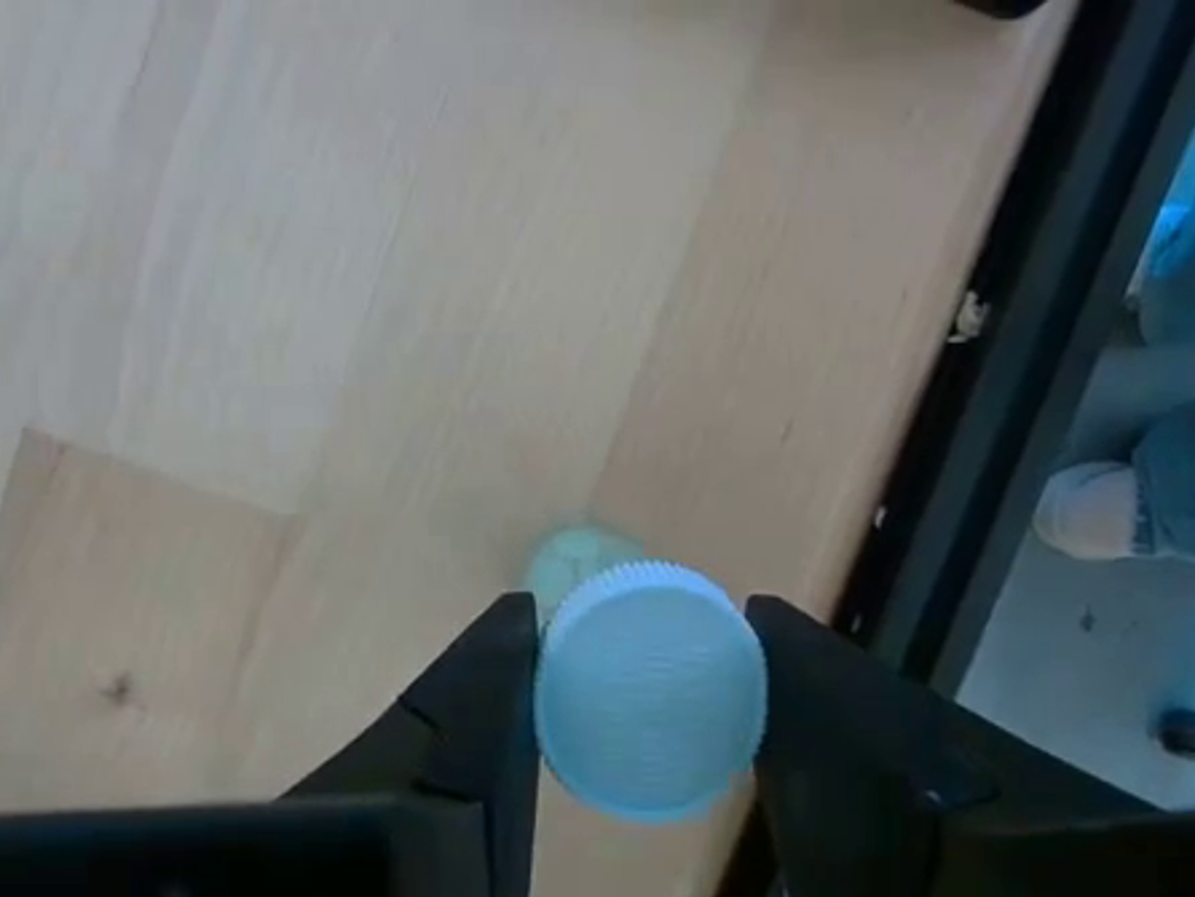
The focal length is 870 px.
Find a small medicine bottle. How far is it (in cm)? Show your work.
Pixel: (647, 686)
Edge pixels: (641, 553), (658, 823)
Size in pixels = √((658 - 641)² + (823 - 553)²) = 271 px
Actual size ≈ 2.8 cm
Depth = focal length × actual size / size in pixels = 870 × 2.8 / 271 = 9.0 cm
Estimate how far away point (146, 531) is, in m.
0.149
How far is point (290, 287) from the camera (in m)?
0.147
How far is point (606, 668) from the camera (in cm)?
9.0
